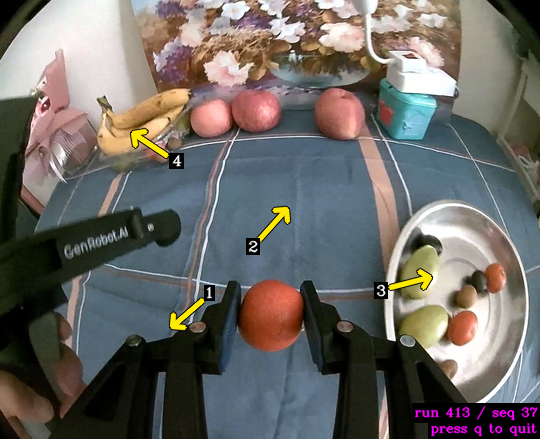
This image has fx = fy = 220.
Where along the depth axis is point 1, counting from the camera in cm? 18.5
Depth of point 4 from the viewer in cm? 28.6
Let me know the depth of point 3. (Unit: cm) 14.7
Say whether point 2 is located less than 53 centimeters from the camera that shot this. Yes.
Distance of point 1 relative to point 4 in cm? 30.4
